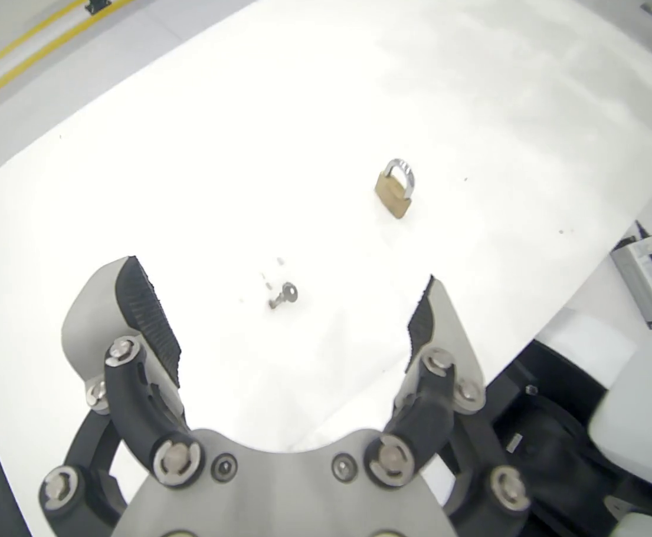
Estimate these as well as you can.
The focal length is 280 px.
Point (x=426, y=134) is at a depth of 35.2 cm.
In camera coordinates, the brass lock at (x=395, y=190) has a depth of 29.0 cm.
Checking the small silver key at (x=284, y=295) against point (x=298, y=127), the one with less depth is the small silver key at (x=284, y=295).
A straight line from the brass lock at (x=395, y=190) to the small silver key at (x=284, y=295) would be 15.3 cm long.
The distance from the camera to point (x=169, y=269) is 29.2 cm.
Point (x=492, y=92) lies at a distance from point (x=94, y=9) of about 214.3 cm.
